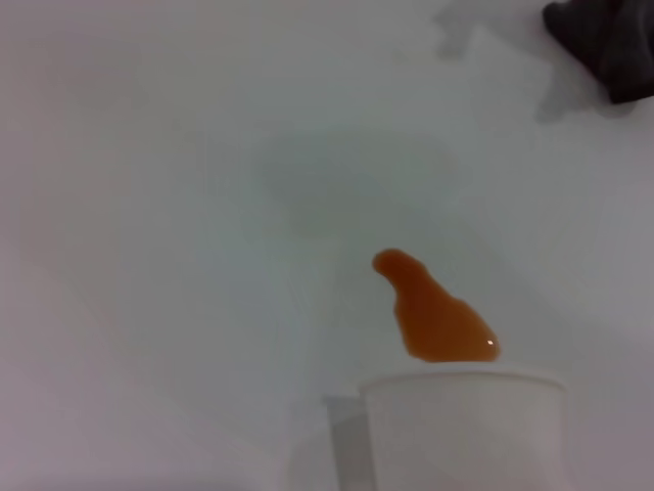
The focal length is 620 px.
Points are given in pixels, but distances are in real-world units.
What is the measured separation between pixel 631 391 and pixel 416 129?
170 millimetres

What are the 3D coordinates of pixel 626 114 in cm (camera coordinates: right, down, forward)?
(18.3, -8.1, 37.7)

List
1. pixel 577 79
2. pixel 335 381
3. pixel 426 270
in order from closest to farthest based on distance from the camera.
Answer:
pixel 335 381, pixel 426 270, pixel 577 79

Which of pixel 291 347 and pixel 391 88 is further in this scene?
pixel 391 88

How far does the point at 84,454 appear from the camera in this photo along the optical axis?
0.787ft

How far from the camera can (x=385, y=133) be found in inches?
13.50

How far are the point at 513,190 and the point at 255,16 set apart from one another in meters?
0.183

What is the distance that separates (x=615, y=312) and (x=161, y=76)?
264 millimetres

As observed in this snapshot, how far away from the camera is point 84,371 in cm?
25.6

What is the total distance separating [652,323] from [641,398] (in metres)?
0.041

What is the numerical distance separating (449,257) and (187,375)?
0.449ft

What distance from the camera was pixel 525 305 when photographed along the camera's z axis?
300 millimetres

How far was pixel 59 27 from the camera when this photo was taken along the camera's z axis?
34.9cm

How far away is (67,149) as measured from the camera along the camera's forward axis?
30.9 cm

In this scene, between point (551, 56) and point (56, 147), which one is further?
point (551, 56)

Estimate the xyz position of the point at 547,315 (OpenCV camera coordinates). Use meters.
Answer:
(0.108, 0.032, 0.298)

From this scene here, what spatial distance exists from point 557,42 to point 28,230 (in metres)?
0.330

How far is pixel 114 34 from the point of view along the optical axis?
0.352 metres

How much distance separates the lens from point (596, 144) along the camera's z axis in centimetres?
36.0

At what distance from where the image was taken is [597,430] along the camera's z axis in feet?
0.895

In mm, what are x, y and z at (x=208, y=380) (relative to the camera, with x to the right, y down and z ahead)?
(-47, 55, 261)

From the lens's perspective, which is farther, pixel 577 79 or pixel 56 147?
pixel 577 79

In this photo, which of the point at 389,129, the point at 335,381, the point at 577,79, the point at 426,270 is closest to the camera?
the point at 335,381
